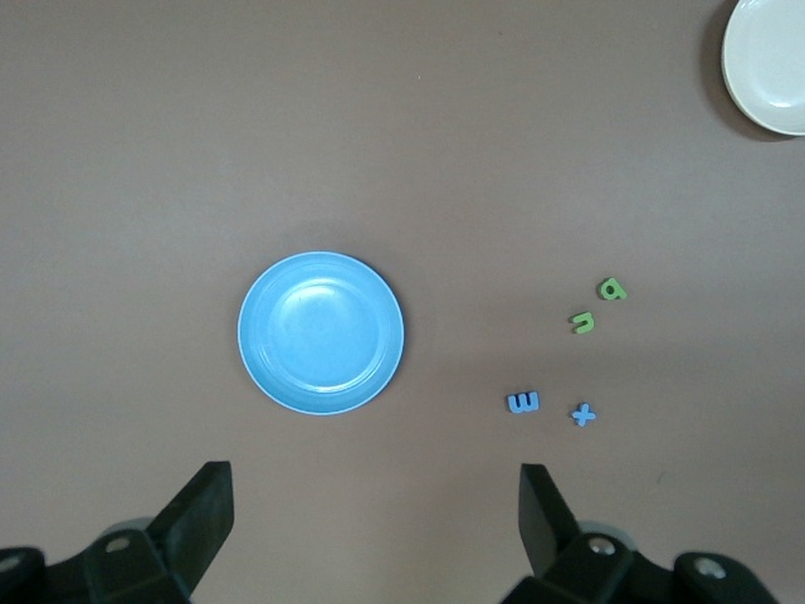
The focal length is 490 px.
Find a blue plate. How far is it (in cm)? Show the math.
Pixel: (321, 332)
Edge pixels: (237, 333), (404, 333)
Apparent size = 404 − 237 = 167 px
Actual size ≈ 20.0 cm
Depth = focal length × actual size ÷ apparent size = 490 × 20.0 ÷ 167 = 58.7 cm
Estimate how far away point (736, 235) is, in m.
0.61
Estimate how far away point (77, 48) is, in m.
0.57
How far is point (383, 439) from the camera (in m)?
0.63
